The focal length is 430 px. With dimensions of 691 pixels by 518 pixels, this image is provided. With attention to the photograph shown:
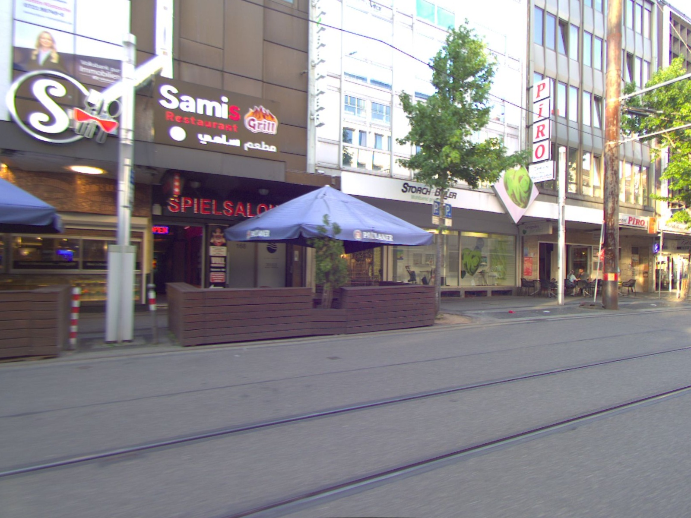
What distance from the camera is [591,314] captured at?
497 inches

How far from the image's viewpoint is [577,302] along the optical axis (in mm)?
15245

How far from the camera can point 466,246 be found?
60.0 feet

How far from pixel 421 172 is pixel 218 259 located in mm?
6604

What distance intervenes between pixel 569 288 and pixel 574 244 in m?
3.60

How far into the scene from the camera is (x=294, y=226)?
865 cm

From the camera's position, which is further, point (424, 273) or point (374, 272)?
point (424, 273)

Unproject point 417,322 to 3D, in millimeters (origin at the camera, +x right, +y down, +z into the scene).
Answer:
(1756, 1486, 10223)

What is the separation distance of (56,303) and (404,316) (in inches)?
266

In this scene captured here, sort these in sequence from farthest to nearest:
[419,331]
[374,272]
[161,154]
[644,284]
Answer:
[644,284] > [374,272] > [161,154] > [419,331]

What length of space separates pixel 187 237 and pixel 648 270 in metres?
26.3

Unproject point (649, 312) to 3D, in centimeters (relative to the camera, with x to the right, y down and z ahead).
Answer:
(1019, 172, 1361)

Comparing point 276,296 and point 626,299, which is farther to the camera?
point 626,299

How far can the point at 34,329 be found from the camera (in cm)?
679

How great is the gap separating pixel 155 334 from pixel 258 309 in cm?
201

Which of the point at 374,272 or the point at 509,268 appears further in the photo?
the point at 509,268

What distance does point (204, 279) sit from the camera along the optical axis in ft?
43.0

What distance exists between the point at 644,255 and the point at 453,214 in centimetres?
1572

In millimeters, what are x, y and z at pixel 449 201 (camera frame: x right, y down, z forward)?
(3527, -1859, 14182)

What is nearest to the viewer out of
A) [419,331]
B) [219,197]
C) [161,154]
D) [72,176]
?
[419,331]

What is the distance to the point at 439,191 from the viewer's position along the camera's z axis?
39.4ft

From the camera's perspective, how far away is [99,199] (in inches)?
444

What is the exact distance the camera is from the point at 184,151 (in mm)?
10357
